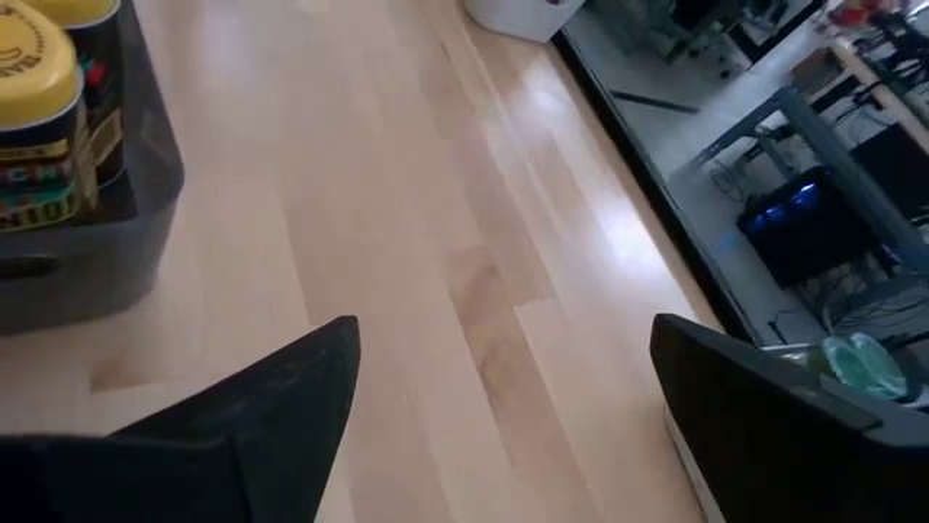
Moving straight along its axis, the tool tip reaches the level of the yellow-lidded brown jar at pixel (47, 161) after 2.0 inches.
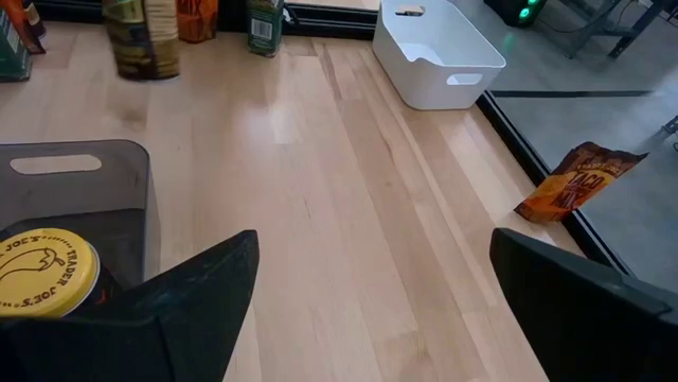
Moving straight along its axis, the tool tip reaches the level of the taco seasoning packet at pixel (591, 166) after 9.5 inches.
